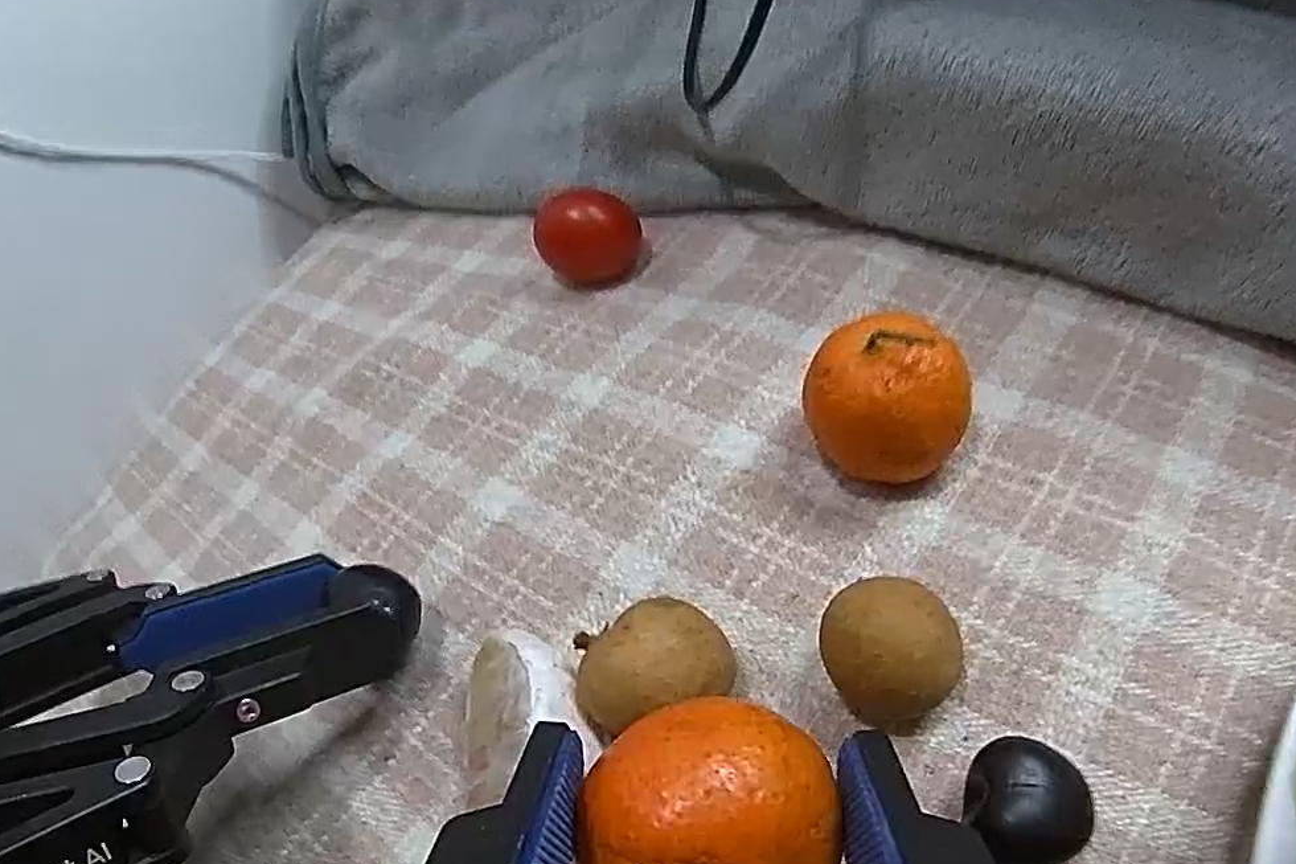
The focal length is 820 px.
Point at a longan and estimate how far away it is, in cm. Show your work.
Position in the image: (656, 662)
Opposite edges: (575, 691), (722, 632)
Size in the image = sqrt((722 - 575)**2 + (691 - 632)**2) = 158 px
True size ~ 2.9 cm
Distance from the camera = focal length * true size / size in the image = 820 * 2.9 / 158 = 15.1 cm
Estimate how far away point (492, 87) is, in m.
0.272
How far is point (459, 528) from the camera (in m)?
0.206
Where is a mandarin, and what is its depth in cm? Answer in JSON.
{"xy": [709, 854], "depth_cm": 10.4}
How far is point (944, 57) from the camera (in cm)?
17.1
